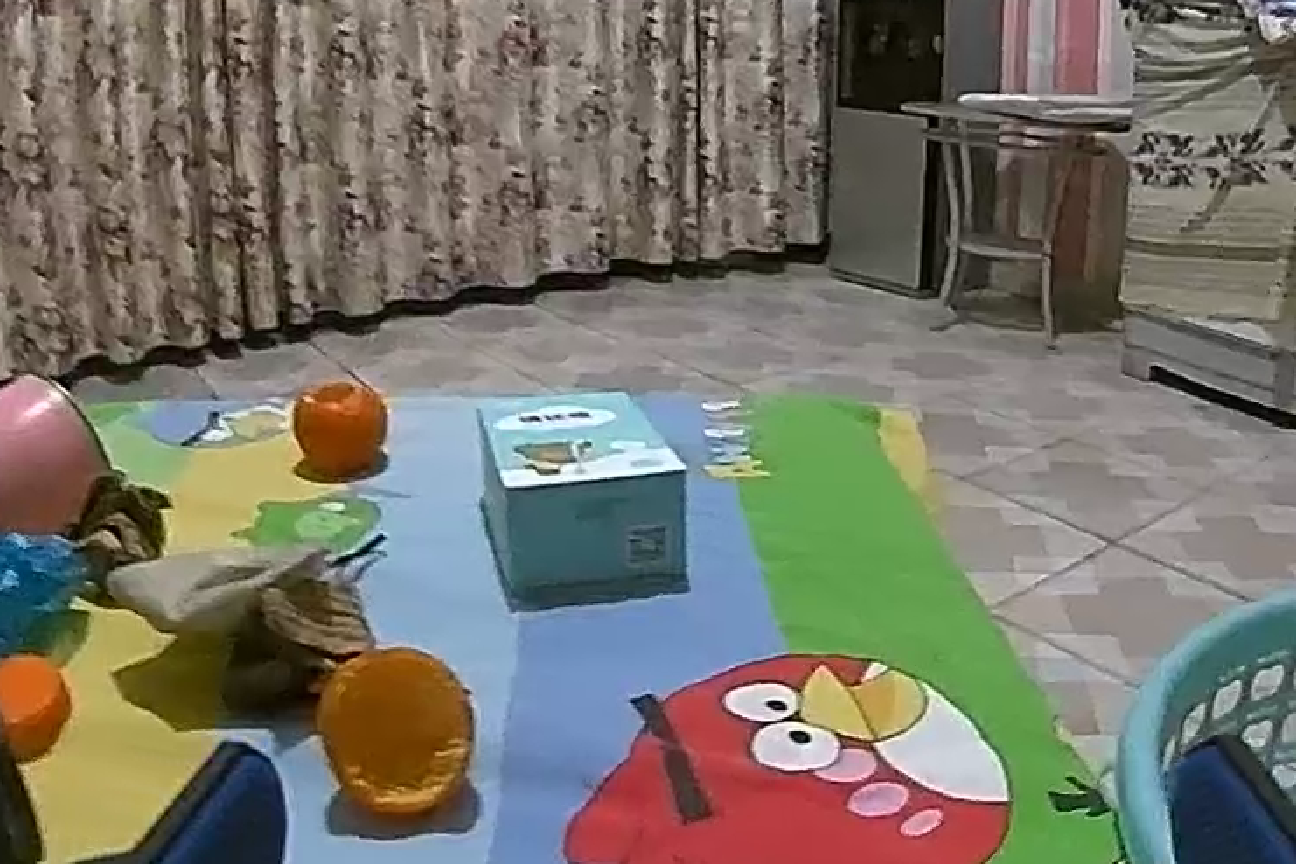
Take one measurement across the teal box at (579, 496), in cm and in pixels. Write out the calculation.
True size ≈ 7.7 cm
Endpoints: (482, 506), (684, 487)
Apparent size = √((684 - 482)² + (506 - 487)²) = 203 px
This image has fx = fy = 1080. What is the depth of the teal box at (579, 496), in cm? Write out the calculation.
Distance = focal length · true size / apparent size = 1080 · 7.7 / 203 = 41.0 cm
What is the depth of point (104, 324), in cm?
212.9
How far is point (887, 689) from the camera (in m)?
0.347
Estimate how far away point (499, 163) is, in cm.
263.1
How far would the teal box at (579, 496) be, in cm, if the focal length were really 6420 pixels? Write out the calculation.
Distance = focal length · true size / apparent size = 6420 · 7.7 / 203 = 243.5 cm
